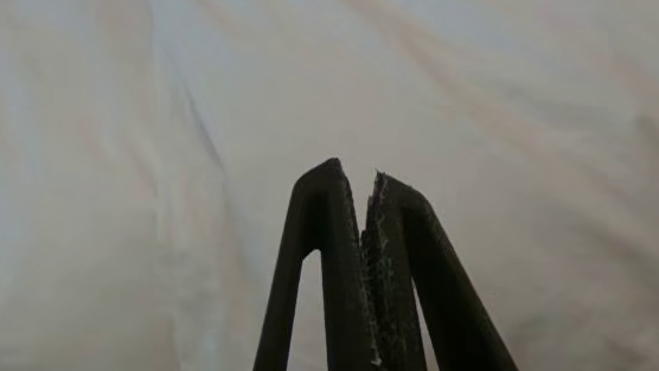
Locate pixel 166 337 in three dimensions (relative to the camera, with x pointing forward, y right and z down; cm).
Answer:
(42.8, -9.3, 8.7)

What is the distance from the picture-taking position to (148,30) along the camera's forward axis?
0.50 meters

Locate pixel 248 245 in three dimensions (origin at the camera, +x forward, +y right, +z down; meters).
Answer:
(0.414, -0.045, 0.033)

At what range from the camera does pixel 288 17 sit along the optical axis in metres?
0.45

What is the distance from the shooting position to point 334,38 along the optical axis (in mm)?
433

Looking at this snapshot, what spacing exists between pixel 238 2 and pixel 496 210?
0.650ft

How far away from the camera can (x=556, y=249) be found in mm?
399

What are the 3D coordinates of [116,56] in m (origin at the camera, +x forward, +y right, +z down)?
(0.488, -0.136, -0.082)

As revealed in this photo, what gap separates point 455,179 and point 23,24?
317 mm

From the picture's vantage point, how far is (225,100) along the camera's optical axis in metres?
0.43

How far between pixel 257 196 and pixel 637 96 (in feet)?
0.68

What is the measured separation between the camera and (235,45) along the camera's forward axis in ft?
1.47

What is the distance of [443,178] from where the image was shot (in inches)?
15.72

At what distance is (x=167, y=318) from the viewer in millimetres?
427

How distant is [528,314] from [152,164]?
0.734ft

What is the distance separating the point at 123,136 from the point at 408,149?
0.17 meters

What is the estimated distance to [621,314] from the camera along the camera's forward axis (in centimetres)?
41.0

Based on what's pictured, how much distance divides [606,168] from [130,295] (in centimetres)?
26.7
